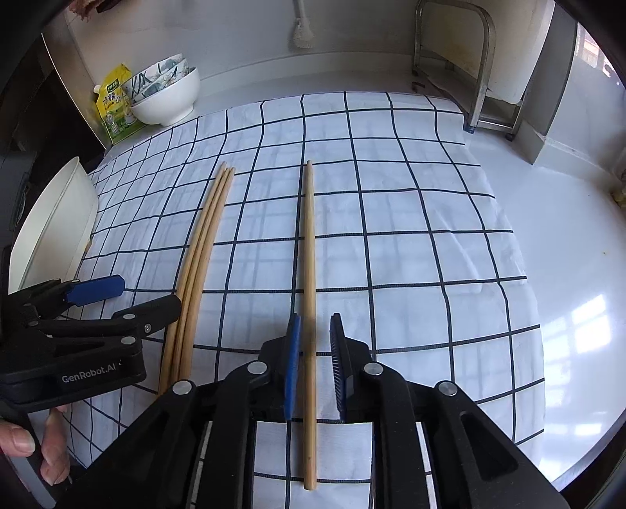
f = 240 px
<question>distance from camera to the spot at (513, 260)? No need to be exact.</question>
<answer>approx. 14 cm</answer>
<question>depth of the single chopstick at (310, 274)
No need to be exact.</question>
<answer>approx. 15 cm</answer>
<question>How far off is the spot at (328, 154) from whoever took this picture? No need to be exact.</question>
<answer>approx. 21 cm</answer>
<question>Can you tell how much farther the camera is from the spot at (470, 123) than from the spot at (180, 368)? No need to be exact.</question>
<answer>approx. 7 cm</answer>
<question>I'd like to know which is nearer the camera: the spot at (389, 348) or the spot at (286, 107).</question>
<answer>the spot at (389, 348)</answer>
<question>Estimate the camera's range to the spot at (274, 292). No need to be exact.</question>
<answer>approx. 15 cm</answer>
